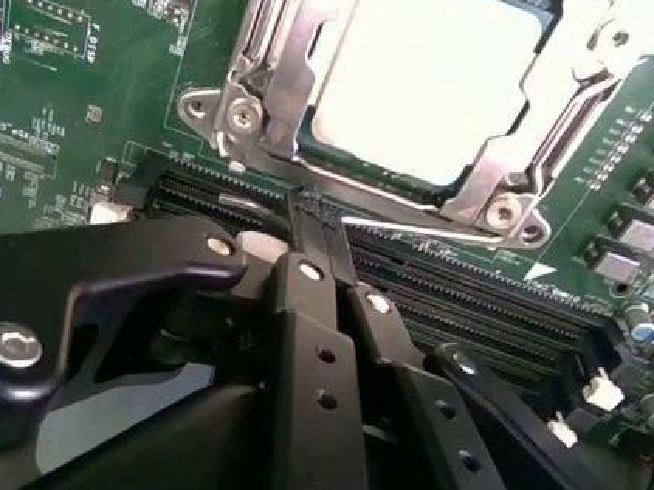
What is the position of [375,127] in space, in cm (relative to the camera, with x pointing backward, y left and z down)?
(-14.7, -1.1, -2.7)

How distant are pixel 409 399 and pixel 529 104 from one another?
80 mm

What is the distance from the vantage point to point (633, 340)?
185 millimetres

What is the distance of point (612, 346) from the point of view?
17.3cm

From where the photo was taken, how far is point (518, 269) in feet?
0.58

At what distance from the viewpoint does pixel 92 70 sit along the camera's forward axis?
15.0 cm

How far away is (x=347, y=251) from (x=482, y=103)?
0.04 m

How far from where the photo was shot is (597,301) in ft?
0.60

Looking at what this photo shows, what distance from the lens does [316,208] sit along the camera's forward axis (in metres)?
0.16

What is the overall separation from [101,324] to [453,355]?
69 millimetres

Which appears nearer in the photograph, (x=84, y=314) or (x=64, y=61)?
(x=84, y=314)

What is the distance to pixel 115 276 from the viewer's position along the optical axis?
0.299 feet

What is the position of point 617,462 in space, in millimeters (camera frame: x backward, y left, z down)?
(-213, -96, 73)

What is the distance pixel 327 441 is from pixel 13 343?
0.133 ft

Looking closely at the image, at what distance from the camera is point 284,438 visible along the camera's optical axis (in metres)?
0.07

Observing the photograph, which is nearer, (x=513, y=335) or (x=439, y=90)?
(x=439, y=90)

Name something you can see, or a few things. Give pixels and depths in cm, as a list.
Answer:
- thin metal cpu cover (509, 182): 15.9 cm
- green circuit board (76, 51): 14.8 cm

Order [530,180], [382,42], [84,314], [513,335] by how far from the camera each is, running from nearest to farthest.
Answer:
[84,314]
[382,42]
[530,180]
[513,335]
